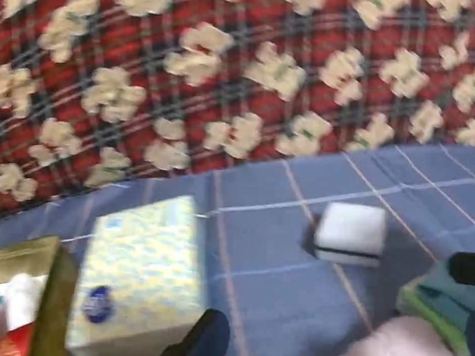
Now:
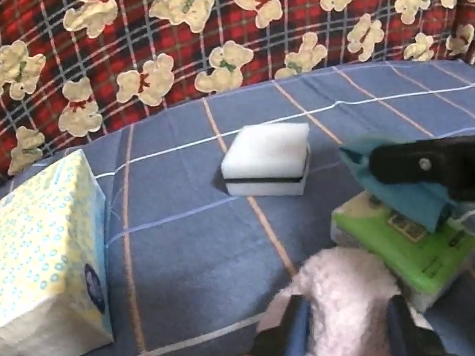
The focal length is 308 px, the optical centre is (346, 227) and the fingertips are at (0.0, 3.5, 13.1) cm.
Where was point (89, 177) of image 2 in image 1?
[196, 221]
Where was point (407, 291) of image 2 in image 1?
[452, 351]
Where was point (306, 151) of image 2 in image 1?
[385, 235]
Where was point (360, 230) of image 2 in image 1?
[422, 305]
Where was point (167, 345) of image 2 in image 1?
out of view
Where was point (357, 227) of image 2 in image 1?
[421, 303]
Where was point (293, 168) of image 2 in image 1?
[375, 248]
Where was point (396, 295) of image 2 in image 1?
[445, 355]
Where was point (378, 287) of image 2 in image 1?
[432, 347]
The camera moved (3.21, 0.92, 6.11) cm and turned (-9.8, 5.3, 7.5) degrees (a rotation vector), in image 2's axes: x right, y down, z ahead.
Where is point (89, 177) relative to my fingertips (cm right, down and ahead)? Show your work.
Same point in image 1: (196, 221)
Lens distortion: too large to triangulate
Estimated depth ~ 15.7 cm
Right of the camera ~ -18.0 cm
Down from the camera ~ -3.5 cm
Offset = (right, down, depth) - fingertips = (-18.0, -3.5, 15.7) - (0.0, 3.5, 13.1) = (-18.0, -7.0, 2.6) cm
Between the fingers? no
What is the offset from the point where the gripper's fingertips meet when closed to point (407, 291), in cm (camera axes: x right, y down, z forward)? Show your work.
Same point in image 1: (452, 351)
Lens distortion: too large to triangulate
Estimated depth ~ 14.1 cm
Right of the camera = (x - centre x) * depth / focal length = (407 - 346) * 14.1 / 308 = 2.8 cm
Down from the camera = (y - centre y) * depth / focal length = (291 - 227) * 14.1 / 308 = 2.9 cm
Offset = (right, down, depth) - fingertips = (2.8, 2.9, 14.1) - (0.0, 3.5, 13.1) = (2.8, -0.6, 1.0) cm
Between the fingers? maybe
